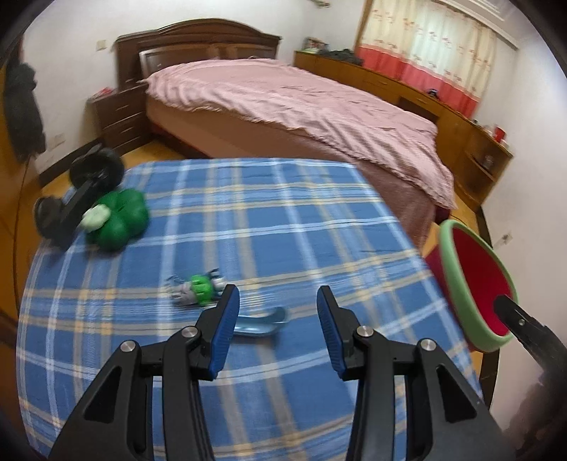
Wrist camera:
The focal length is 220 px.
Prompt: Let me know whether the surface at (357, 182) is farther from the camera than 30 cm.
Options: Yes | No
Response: Yes

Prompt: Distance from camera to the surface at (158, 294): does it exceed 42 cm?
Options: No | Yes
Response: No

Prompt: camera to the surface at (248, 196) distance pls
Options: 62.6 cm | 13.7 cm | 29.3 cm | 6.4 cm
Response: 29.3 cm

